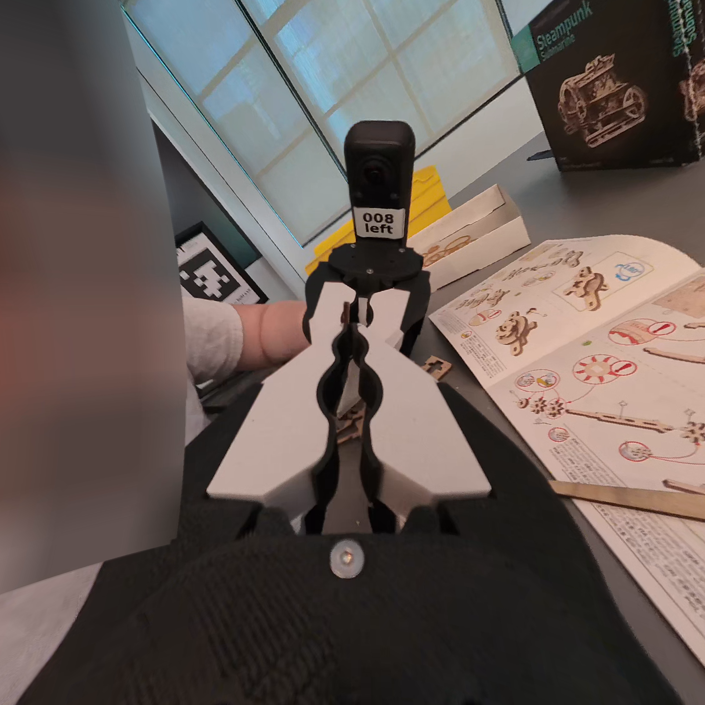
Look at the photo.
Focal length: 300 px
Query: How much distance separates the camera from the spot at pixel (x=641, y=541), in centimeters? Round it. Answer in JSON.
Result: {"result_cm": 11}
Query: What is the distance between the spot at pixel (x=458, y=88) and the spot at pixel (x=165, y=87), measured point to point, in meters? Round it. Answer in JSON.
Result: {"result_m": 2.30}
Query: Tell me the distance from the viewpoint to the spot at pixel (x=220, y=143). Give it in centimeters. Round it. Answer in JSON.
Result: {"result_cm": 248}
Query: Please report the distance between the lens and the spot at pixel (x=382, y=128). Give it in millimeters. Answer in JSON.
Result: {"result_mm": 184}
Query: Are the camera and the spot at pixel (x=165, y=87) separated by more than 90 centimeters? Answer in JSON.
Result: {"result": true}
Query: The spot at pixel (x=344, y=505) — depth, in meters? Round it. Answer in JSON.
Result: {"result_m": 0.21}
